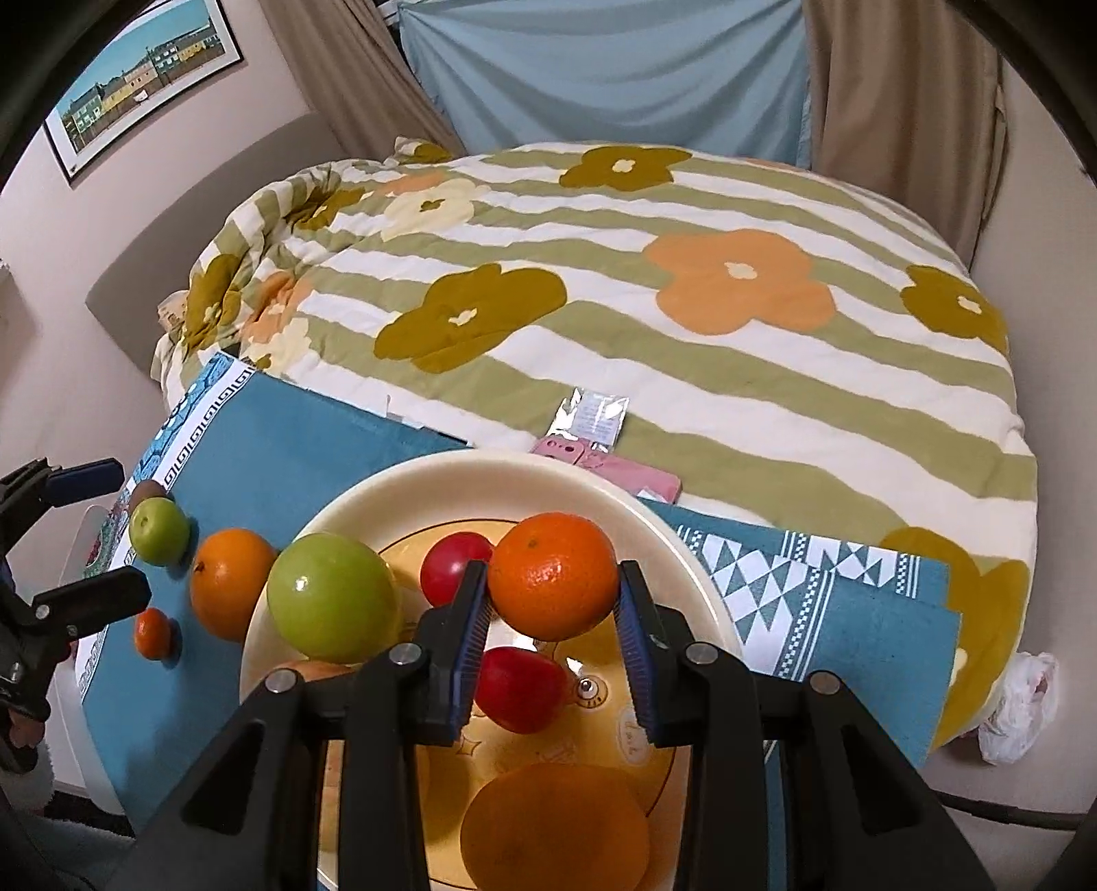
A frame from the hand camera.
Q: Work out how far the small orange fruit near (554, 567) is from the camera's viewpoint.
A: 10.0 centimeters.
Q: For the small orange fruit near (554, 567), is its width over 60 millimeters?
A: No.
